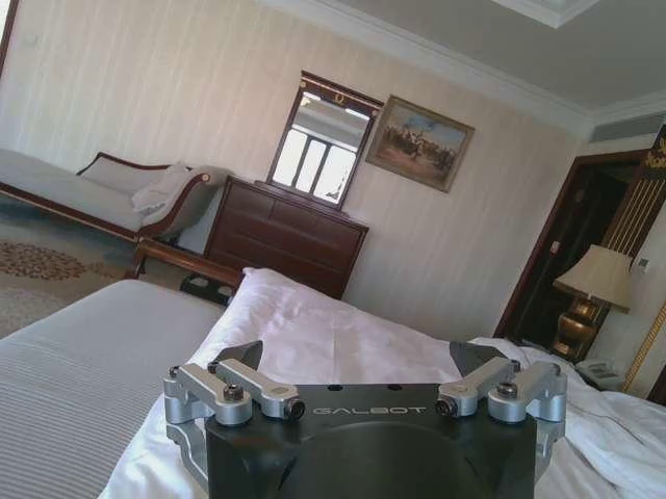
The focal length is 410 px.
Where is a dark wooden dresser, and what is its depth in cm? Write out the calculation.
Position in the image: (274, 229)
Edge pixels: (217, 215), (355, 260)
Apparent size = √((355 − 217)² + (260 − 215)²) = 145 px
Actual size ≈ 113.9 cm
Depth = focal length × actual size ÷ apparent size = 410 × 113.9 ÷ 145 = 322.1 cm
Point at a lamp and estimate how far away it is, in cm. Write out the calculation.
Position in the image: (597, 280)
Edge pixels: (558, 329), (628, 257)
Apparent size = √((628 − 558)² + (329 − 257)²) = 100 px
Actual size ≈ 58.6 cm
Depth = focal length × actual size ÷ apparent size = 410 × 58.6 ÷ 100 = 240.3 cm
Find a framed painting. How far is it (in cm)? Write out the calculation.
Position in the image: (419, 145)
Edge pixels: (378, 128), (460, 160)
Apparent size = √((460 − 378)² + (160 − 128)²) = 88 px
Actual size ≈ 78.5 cm
Depth = focal length × actual size ÷ apparent size = 410 × 78.5 ÷ 88 = 365.7 cm
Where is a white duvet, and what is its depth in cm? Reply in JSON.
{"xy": [319, 340], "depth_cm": 122.6}
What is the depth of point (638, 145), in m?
2.933
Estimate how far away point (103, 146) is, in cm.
352.0
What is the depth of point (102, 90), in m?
3.446
